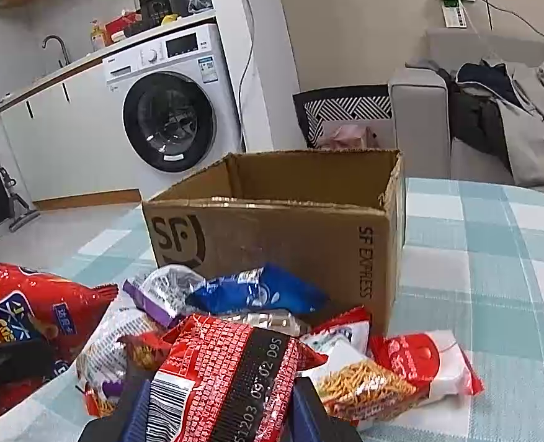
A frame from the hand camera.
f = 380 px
**Question:** Please report the distance between the lens and the checked tablecloth at (511, 362). A rough figure will do.
**Answer:** 0.23m

**Question:** Taking 0.2m as the threshold, is the black date strip at (226, 411) beyond it from the camera?
**Answer:** no

**Question:** Tell me the distance from the viewpoint to the point at (160, 1). A rough figure will do.
**Answer:** 1.81m

**Question:** Estimate depth: the point at (430, 108). A rough figure will do.
**Answer:** 1.19m

**Question:** Answer this for the image: the point at (93, 40) closer to the camera than the point at (401, 362)?
**Answer:** no

**Question:** What's the distance to the point at (467, 135) from the camera position? A rough figure will do.
**Answer:** 1.15m

**Question:** How much is the distance from the checked tablecloth at (511, 362) to the point at (401, 362)? A rough figure will do.
**Answer:** 0.10m

